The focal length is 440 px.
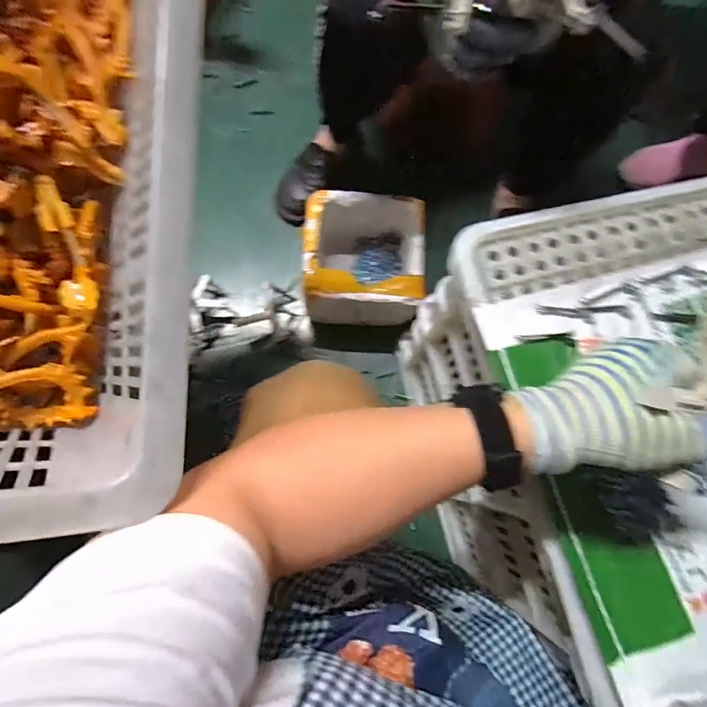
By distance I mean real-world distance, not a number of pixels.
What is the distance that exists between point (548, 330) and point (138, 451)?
0.354m

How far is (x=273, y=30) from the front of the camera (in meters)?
0.990

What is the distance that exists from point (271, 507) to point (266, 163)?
2.500 ft

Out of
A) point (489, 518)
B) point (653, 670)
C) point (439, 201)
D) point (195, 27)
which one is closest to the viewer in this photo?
point (195, 27)

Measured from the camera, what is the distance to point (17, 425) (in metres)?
0.284

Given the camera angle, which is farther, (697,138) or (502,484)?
(697,138)

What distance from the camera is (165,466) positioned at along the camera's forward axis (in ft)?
0.763

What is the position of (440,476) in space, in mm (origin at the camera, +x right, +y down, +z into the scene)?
(55, 78, 277)

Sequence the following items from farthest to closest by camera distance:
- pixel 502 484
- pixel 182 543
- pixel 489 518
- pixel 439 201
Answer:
pixel 439 201 → pixel 489 518 → pixel 502 484 → pixel 182 543

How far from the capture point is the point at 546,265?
440mm

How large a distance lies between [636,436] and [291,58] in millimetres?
1079

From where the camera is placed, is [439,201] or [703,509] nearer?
[703,509]

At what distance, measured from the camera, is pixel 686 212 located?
455 mm

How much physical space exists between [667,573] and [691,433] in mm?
191

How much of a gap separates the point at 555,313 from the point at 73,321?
0.390 m

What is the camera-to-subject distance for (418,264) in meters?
0.726

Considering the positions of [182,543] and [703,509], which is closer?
[182,543]

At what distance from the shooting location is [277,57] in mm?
996

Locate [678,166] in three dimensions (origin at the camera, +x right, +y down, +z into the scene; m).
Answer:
(0.618, -0.356, 0.832)

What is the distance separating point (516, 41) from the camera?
38.2 centimetres

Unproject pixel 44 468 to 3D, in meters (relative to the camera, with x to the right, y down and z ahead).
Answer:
(-0.167, 0.062, 0.236)

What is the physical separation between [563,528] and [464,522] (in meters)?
0.362

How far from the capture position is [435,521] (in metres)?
0.732
